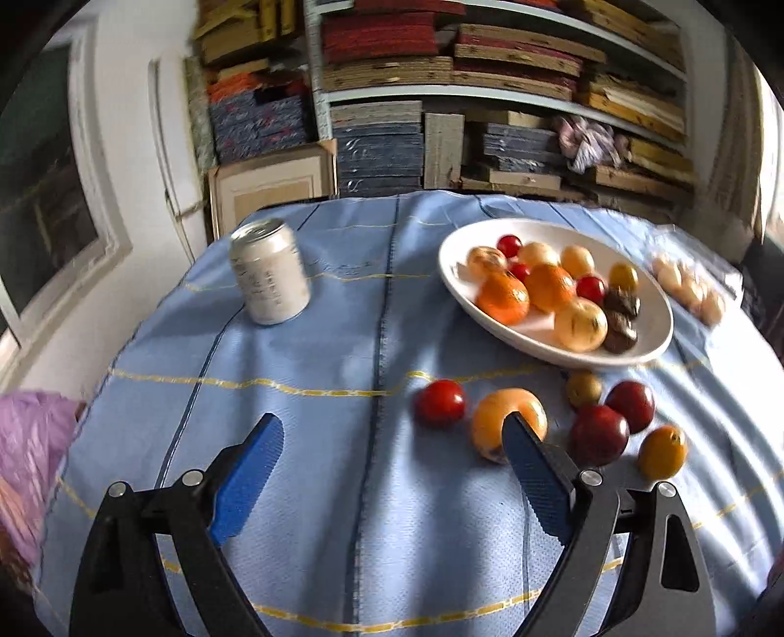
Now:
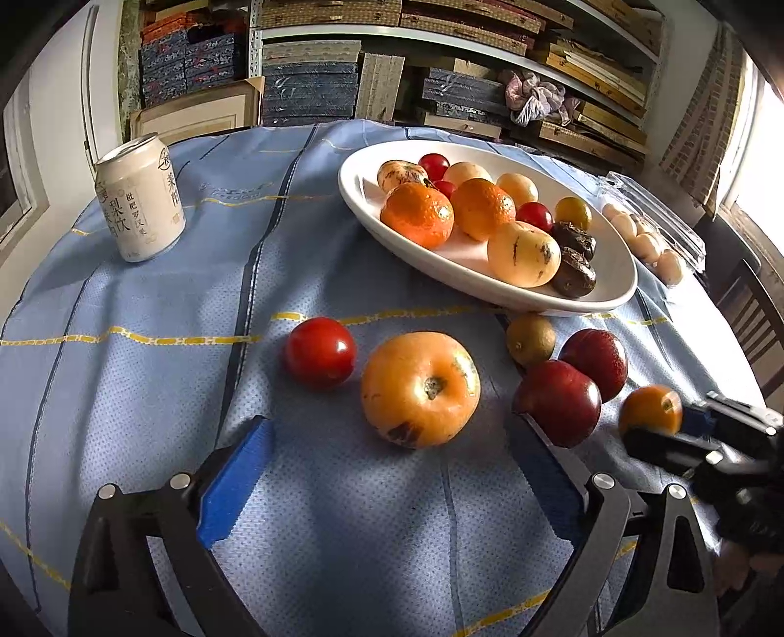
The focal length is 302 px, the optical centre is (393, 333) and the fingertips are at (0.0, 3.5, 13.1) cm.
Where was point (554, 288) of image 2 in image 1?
[604, 347]
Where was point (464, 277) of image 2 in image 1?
[537, 348]
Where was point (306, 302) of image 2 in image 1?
[425, 365]
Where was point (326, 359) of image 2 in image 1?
[449, 408]
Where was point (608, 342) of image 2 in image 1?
[639, 390]
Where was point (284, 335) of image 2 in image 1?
[414, 391]
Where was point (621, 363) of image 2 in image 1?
[648, 405]
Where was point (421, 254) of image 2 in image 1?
[506, 332]
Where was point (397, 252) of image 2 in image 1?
[489, 329]
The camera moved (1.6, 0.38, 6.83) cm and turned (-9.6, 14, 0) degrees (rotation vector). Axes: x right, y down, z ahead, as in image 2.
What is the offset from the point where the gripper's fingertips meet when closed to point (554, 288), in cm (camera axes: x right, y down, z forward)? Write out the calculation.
In image 1: (604, 347)
Lens distortion: too large to triangulate
Estimated depth ≈ 18.2 cm
Right of the camera ≈ 11.0 cm
Down from the camera ≈ -3.1 cm
From the fingertips = (right, down, depth) − fingertips = (11.0, -3.1, 18.2) − (0.0, 3.5, 13.1) = (11.0, -6.6, 5.1) cm
Between the fingers? no
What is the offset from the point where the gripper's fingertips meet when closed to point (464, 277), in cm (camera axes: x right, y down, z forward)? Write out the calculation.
In image 1: (537, 348)
Lens distortion: too large to triangulate
Estimated depth ≈ 13.9 cm
Right of the camera ≈ 3.4 cm
Down from the camera ≈ -2.7 cm
From the fingertips = (right, down, depth) − fingertips = (3.4, -2.7, 13.9) − (0.0, 3.5, 13.1) = (3.4, -6.2, 0.8) cm
Between the fingers? no
